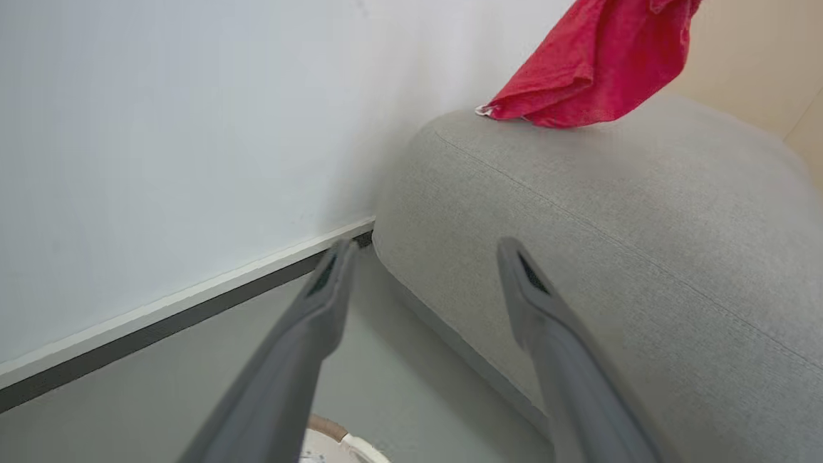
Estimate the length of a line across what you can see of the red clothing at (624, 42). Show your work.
Physical size ≈ 14.0 cm
Edge pixels: (573, 5), (673, 78)
Size in the image = sqrt((673 - 573)^2 + (78 - 5)^2) = 124 px
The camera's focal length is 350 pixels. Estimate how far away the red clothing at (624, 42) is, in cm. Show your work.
Distance from the camera = focal length * physical size / size in the image = 350 * 14.0 / 124 = 39.5 cm
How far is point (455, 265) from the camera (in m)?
0.437
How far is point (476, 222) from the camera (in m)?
0.402
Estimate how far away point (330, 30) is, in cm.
42.9
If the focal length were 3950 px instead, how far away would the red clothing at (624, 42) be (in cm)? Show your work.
Distance from the camera = focal length * physical size / size in the image = 3950 * 14.0 / 124 = 446.0 cm
